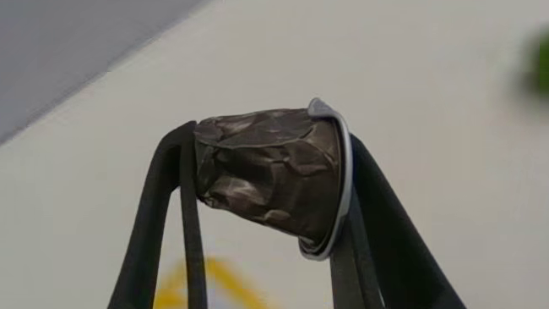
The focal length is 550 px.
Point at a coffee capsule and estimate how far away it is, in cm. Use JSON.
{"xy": [274, 175], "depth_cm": 10.2}
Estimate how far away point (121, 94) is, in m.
0.611
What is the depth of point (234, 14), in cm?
64.6
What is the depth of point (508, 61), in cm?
55.9
